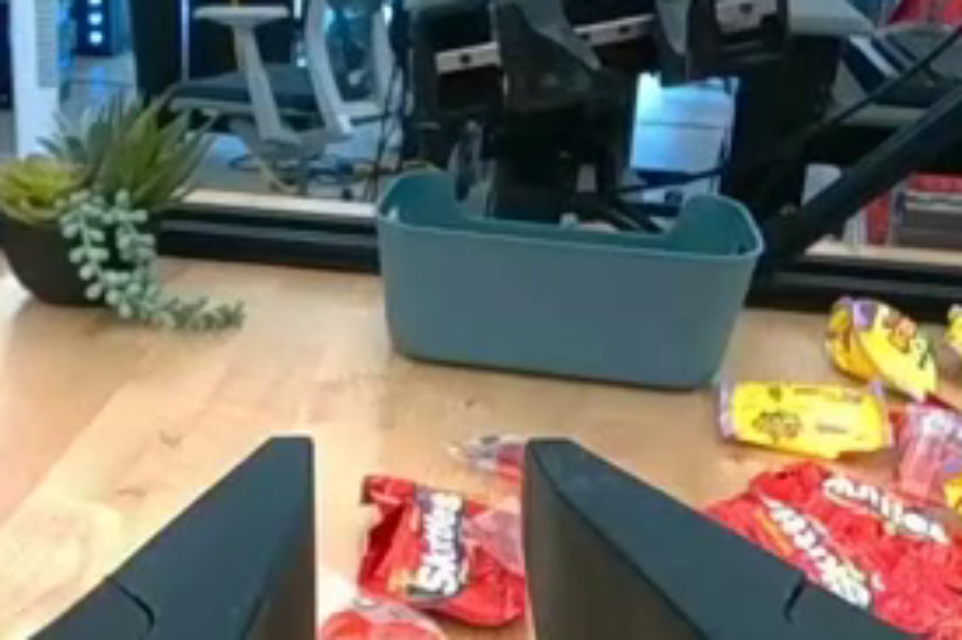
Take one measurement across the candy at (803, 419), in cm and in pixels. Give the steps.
True size ≈ 7.8 cm
Opposite edges: (721, 415), (885, 424)
Size in pixels = √((885 − 721)² + (424 − 415)²) = 164 px
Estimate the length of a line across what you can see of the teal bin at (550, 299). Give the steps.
True size ≈ 18.7 cm
Opposite edges: (381, 265), (743, 297)
Size in pixels = √((743 − 381)² + (297 − 265)²) = 363 px
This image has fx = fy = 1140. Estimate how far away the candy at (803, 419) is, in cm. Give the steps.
Depth = focal length × true size ÷ size in pixels = 1140 × 7.8 ÷ 164 = 54.2 cm
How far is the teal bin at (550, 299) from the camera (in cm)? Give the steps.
Depth = focal length × true size ÷ size in pixels = 1140 × 18.7 ÷ 363 = 58.7 cm
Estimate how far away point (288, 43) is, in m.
3.406
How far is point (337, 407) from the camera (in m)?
0.566
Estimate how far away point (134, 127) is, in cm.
68.1
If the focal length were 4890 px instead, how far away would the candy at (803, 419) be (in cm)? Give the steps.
Depth = focal length × true size ÷ size in pixels = 4890 × 7.8 ÷ 164 = 232.6 cm
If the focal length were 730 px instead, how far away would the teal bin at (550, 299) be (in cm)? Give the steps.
Depth = focal length × true size ÷ size in pixels = 730 × 18.7 ÷ 363 = 37.6 cm
